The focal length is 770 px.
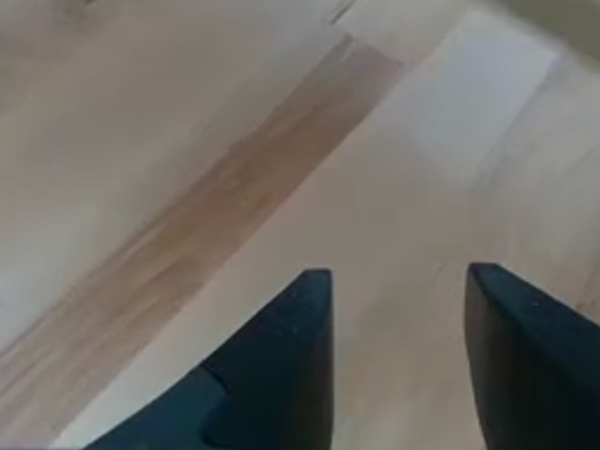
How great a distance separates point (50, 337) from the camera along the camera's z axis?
22.5cm

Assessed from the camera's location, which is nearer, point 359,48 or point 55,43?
point 55,43

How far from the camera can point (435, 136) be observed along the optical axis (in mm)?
290

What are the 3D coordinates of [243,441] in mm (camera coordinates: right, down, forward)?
(-4, 17, 62)

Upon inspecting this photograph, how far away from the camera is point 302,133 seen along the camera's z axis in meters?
0.28

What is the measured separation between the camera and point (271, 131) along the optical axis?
0.914ft

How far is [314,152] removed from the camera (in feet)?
0.91

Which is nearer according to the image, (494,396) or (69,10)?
(494,396)

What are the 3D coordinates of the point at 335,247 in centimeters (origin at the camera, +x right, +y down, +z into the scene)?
(1.2, 0.7, 25.6)

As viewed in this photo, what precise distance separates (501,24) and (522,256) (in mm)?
121

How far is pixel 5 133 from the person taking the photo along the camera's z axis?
0.852 ft

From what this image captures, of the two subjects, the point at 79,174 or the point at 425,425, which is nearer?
the point at 425,425

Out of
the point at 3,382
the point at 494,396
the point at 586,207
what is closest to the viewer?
the point at 494,396

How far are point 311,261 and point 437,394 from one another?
0.06 meters

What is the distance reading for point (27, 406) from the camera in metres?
0.21

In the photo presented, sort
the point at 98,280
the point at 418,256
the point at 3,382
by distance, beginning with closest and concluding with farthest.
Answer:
1. the point at 3,382
2. the point at 98,280
3. the point at 418,256

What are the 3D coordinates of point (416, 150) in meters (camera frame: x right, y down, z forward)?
(0.044, -0.028, 0.285)

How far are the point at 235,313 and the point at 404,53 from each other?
138mm

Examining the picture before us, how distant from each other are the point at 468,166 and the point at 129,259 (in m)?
0.13

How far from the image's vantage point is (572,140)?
30.1cm

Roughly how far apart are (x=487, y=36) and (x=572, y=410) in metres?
0.28

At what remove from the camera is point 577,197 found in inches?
11.23

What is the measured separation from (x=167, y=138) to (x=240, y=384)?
20.6 centimetres
